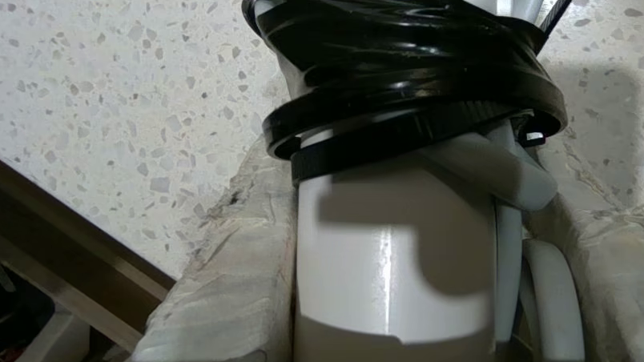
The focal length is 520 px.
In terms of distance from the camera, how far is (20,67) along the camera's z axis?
155mm

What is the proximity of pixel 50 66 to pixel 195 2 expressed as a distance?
47mm

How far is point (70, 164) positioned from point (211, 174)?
44mm

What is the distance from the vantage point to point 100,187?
0.514 feet

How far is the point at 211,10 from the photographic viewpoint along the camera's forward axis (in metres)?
0.142

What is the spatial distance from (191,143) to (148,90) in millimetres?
19

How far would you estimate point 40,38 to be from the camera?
15.3 centimetres

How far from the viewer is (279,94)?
0.142 m

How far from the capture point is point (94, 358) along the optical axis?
3.118 feet

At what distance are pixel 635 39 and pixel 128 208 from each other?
14.6cm

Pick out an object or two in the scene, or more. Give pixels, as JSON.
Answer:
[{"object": "hair dryer", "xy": [388, 260]}]

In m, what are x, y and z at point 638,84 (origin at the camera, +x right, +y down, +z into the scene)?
(0.079, -0.024, 0.119)

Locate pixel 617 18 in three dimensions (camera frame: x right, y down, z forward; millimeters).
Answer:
(74, -40, 118)

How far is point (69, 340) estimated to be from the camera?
89.1 cm

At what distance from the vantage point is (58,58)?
0.153m
